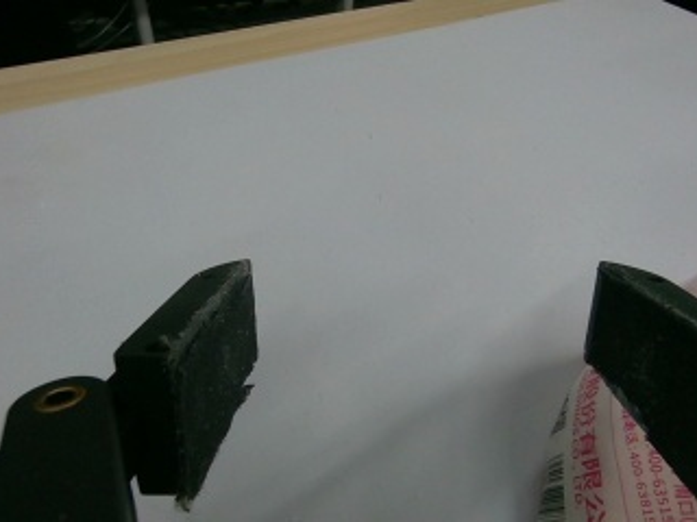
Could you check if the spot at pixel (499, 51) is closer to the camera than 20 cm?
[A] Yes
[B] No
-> B
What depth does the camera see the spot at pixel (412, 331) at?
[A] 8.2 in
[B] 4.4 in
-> A
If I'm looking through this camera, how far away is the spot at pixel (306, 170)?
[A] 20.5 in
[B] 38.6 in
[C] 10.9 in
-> C
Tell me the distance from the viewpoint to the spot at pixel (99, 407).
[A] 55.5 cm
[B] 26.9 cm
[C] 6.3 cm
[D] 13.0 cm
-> C
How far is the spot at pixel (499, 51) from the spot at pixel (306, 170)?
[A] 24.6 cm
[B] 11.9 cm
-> A
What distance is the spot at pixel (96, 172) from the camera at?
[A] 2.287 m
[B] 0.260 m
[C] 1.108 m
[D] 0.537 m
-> B
